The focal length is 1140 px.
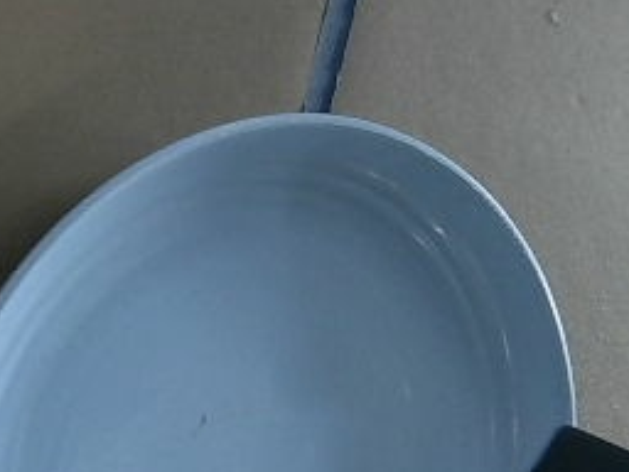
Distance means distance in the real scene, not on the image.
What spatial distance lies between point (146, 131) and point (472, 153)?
11.2cm

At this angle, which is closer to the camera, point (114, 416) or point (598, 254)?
point (114, 416)

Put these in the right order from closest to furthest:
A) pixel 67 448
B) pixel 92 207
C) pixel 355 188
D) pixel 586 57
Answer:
pixel 92 207, pixel 67 448, pixel 355 188, pixel 586 57

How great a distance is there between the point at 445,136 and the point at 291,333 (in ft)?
0.260

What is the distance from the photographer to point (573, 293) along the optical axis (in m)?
0.382

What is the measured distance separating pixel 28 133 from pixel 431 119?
0.126 m

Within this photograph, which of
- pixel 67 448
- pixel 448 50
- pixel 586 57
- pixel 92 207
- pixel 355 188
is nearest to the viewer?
pixel 92 207

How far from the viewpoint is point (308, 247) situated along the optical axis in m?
0.309

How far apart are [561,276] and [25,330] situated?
7.49 inches

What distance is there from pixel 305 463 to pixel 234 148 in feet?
0.316

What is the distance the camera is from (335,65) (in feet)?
1.043

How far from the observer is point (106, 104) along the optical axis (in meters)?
0.277

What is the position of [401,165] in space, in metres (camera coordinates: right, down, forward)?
(0.023, -0.019, 0.305)

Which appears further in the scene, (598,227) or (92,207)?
(598,227)

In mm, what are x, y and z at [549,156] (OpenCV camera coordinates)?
(73, -25, 370)

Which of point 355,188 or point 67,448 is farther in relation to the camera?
point 355,188

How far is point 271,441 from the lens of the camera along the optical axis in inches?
12.24

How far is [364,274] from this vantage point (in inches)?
12.64

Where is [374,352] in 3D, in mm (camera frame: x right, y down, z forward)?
(17, 33, 328)

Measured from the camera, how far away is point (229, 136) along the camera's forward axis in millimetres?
268

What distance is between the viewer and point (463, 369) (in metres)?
0.344

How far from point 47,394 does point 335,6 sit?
0.432 feet

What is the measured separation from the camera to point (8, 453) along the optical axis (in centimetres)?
26.0
